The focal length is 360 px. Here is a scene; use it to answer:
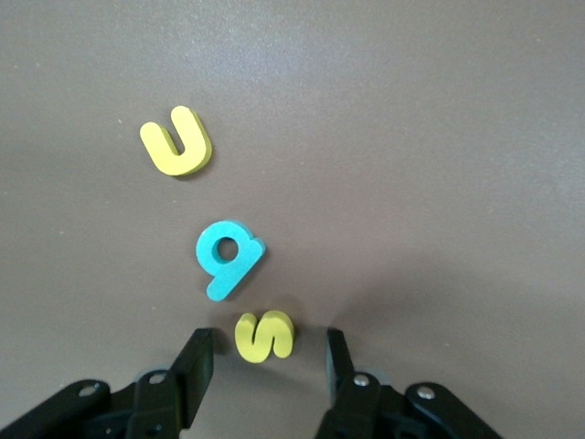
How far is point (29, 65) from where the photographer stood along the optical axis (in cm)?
15.0

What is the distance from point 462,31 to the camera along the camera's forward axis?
0.445 feet

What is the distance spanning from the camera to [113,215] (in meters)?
0.155

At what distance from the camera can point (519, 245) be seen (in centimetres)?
14.5

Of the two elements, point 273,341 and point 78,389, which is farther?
point 273,341

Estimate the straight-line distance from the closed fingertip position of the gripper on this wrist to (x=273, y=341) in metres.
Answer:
0.015

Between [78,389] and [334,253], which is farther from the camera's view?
[334,253]

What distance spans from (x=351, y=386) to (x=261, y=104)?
0.362 ft

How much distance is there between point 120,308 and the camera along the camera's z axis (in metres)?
0.161

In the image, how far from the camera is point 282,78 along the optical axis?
0.469 ft

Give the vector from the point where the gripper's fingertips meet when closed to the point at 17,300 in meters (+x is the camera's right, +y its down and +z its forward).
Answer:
(-0.119, -0.023, 0.000)

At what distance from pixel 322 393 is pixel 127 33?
17.7 centimetres

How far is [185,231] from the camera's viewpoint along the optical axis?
0.154 meters

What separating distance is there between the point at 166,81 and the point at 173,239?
0.066 metres

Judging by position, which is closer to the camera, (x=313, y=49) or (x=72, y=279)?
(x=313, y=49)

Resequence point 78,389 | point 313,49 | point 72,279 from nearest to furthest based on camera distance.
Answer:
point 78,389, point 313,49, point 72,279

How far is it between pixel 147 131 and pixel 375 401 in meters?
0.128

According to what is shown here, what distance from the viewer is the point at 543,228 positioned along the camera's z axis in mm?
143

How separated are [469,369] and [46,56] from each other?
0.741 ft

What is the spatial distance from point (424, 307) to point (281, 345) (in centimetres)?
6.3

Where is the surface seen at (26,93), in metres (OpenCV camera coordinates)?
(-0.116, -0.055, 0.151)

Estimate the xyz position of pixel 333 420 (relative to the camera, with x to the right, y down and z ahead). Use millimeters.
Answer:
(10, 51, 90)

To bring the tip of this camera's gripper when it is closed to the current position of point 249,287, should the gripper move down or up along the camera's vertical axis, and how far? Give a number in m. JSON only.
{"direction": "up", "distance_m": 0.031}

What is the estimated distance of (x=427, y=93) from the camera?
0.458 ft

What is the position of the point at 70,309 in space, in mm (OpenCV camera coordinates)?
(-104, 41, 163)

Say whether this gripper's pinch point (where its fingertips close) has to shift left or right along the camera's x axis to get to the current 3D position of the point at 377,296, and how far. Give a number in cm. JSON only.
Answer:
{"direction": "right", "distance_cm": 4.6}

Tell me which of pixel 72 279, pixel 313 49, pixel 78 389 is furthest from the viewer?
pixel 72 279
